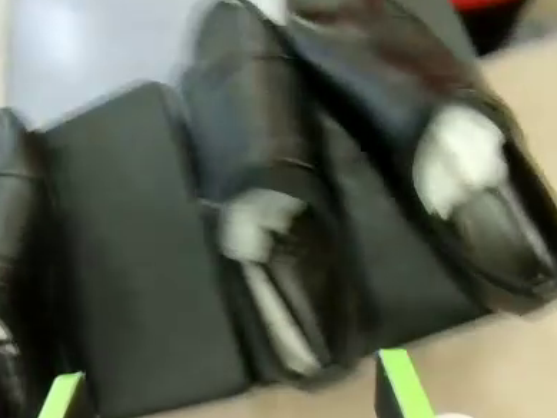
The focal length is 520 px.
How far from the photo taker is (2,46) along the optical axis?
2060 mm

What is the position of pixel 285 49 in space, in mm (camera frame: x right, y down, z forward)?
(6, -106, 335)

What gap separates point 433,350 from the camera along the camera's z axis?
0.384 metres

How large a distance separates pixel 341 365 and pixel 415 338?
0.099 meters

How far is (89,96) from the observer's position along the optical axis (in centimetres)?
176.9

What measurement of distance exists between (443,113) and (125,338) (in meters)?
0.278

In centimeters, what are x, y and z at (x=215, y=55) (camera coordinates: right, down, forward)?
(-4.1, -10.4, 34.0)

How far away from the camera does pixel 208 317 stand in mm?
362

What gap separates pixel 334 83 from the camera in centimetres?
30.9

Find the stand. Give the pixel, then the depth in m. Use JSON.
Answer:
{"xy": [139, 279], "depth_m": 0.377}

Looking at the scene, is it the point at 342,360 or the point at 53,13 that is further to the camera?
the point at 53,13

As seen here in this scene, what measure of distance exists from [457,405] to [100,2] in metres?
2.052

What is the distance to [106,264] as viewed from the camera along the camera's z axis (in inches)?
15.09

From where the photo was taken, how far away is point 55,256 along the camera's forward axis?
0.385 m

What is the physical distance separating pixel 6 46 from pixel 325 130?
221.3 centimetres

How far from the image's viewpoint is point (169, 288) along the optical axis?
0.371 m

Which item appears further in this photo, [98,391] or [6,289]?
[98,391]

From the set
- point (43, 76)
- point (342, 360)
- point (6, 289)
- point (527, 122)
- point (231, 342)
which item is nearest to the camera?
point (342, 360)
